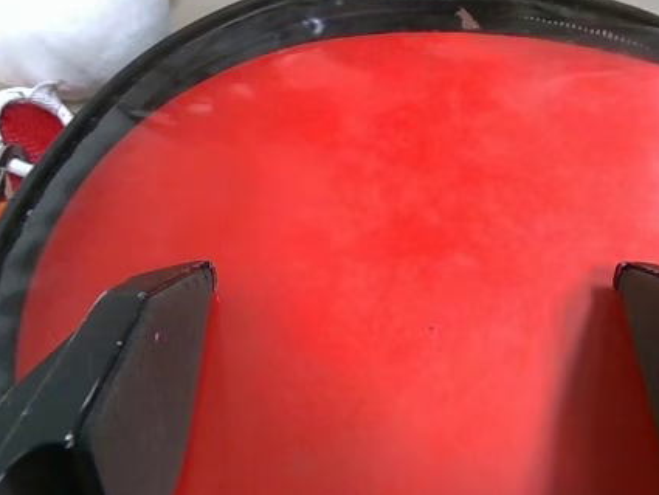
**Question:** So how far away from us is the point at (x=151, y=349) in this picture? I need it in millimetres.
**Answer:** It's 76 millimetres away.

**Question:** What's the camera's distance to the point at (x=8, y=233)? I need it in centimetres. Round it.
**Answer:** Somewhere near 12 centimetres.

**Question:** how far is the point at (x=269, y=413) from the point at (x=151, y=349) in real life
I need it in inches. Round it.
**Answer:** Just about 1 inch.

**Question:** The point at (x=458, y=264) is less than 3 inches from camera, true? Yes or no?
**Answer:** No

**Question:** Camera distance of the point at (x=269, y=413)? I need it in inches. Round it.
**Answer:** 4 inches, roughly.

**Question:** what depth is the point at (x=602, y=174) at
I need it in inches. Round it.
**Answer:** I'd say 5 inches.

